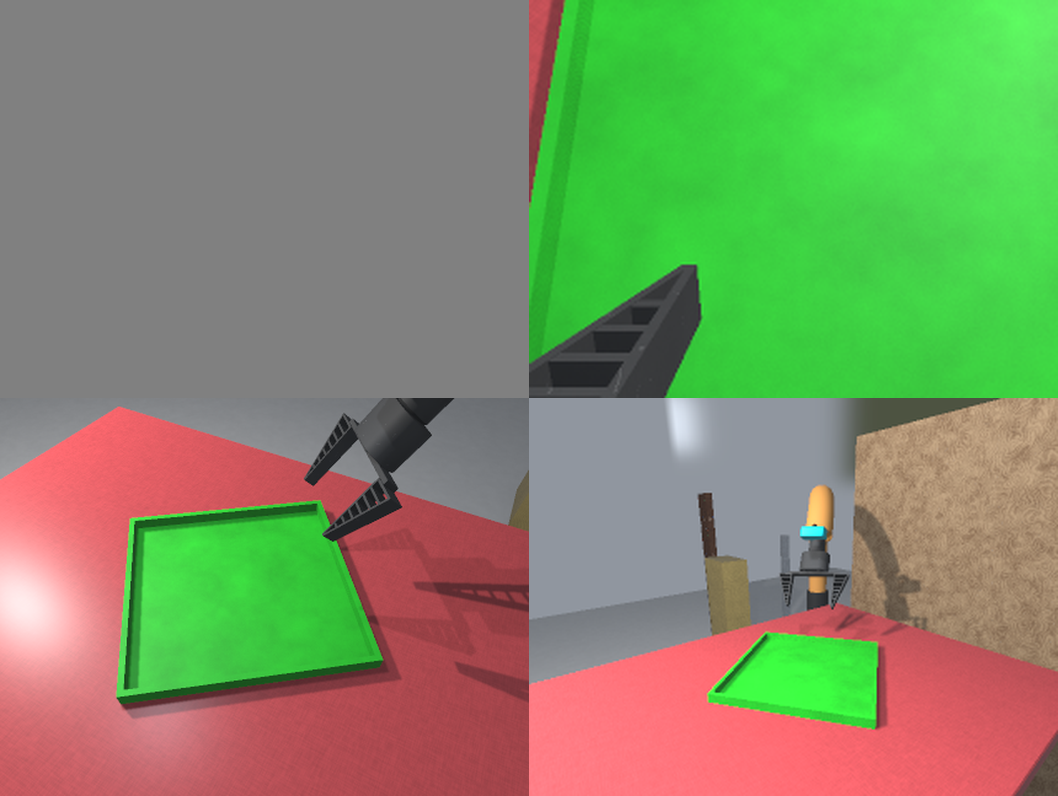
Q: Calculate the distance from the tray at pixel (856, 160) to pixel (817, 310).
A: 7.7 centimetres
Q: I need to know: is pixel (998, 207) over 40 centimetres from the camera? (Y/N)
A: N
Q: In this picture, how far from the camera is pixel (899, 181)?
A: 28.3 centimetres
